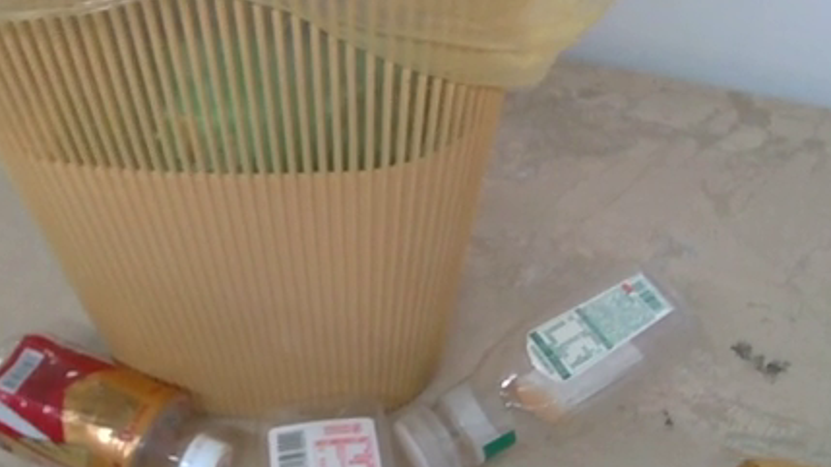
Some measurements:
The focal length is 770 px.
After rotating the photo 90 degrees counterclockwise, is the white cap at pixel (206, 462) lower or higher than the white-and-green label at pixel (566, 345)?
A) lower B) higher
A
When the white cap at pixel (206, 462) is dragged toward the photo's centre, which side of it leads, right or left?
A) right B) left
A
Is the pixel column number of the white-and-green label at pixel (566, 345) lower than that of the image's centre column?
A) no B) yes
A
